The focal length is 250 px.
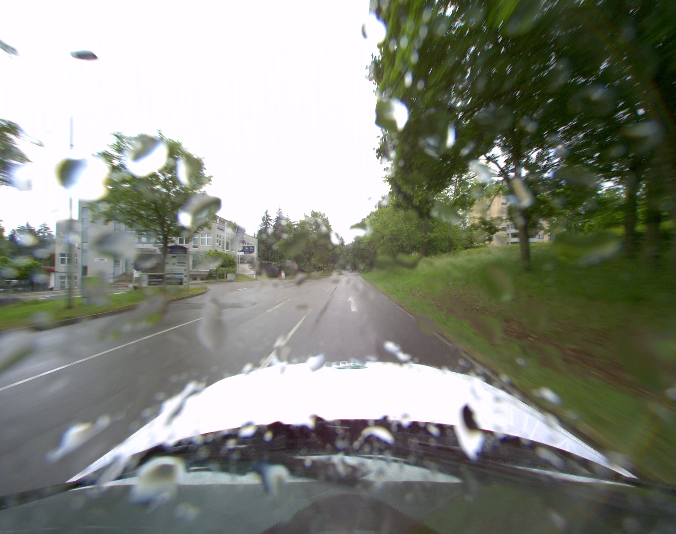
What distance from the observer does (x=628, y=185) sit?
3966cm

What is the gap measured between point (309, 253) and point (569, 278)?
1899 inches

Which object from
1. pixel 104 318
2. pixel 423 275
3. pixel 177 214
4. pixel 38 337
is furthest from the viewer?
pixel 423 275

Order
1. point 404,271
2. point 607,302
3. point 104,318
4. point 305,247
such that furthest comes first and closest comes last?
point 305,247, point 404,271, point 104,318, point 607,302

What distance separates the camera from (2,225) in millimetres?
23960

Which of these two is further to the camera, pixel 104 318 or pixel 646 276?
pixel 104 318

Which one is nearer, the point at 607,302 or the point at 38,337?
the point at 607,302

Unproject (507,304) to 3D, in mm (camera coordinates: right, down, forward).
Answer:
(5161, 1219, 7925)

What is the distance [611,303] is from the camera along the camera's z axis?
5.48 m

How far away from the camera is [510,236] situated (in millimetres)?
75450

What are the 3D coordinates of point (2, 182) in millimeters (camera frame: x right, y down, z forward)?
(-9055, -2170, 6731)

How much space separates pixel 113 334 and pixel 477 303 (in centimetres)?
1105

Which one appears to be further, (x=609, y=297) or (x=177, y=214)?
(x=177, y=214)

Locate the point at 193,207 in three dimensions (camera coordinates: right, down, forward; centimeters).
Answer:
(-746, -283, 1262)

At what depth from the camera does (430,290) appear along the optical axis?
1410cm

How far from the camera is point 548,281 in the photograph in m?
8.44

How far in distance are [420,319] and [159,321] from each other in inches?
301

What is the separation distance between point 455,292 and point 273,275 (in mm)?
36341

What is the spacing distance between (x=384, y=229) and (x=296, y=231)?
17413 millimetres

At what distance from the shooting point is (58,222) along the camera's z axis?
41024 millimetres

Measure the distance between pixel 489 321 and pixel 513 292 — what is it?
2055 millimetres

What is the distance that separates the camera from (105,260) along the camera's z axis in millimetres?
38526

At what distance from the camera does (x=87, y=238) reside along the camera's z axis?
3840 cm
